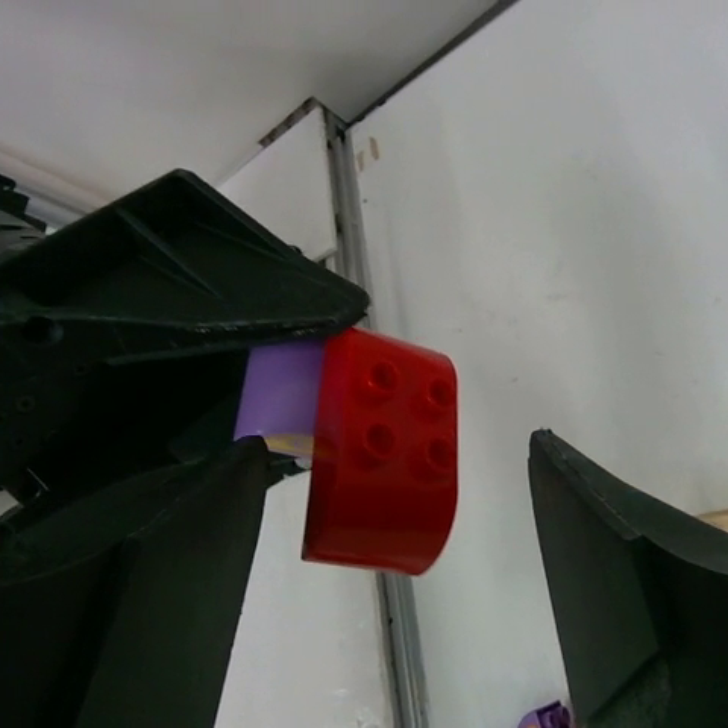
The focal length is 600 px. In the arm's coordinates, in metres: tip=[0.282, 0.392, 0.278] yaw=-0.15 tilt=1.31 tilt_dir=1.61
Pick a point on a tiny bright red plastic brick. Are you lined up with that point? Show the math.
Tiny bright red plastic brick: pixel (382, 470)
Spot straight below the gripper: (664, 532)
Error right in the image ~ 0.002 m
Error up in the image ~ -0.008 m (measured in the arm's xy plane; from this camera angle, the point appears above the landing spot)
Image right, in the arm's axes = (cos(yaw), sin(yaw)) = (cos(-0.15), sin(-0.15)) = (0.989, -0.149)
Image up, in the arm's axes = (-sin(yaw), cos(yaw)) = (0.149, 0.989)
Move = error right * image right + error up * image up = 0.002 * (0.989, -0.149) + (-0.008) * (0.149, 0.989) = (0.001, -0.008) m
Goal = tip + move = (0.282, 0.392) + (0.001, -0.008) = (0.283, 0.384) m
Distance to move = sqrt(0.001**2 + (-0.008)**2) = 0.008 m
Lined up (within 0.02 m)? 0.008 < 0.02, so yes
